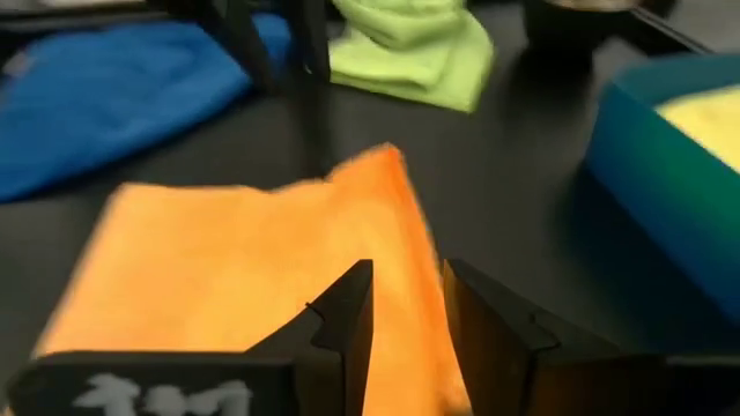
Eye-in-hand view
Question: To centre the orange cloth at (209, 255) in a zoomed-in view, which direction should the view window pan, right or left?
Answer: left

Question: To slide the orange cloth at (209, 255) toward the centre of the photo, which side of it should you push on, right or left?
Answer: left

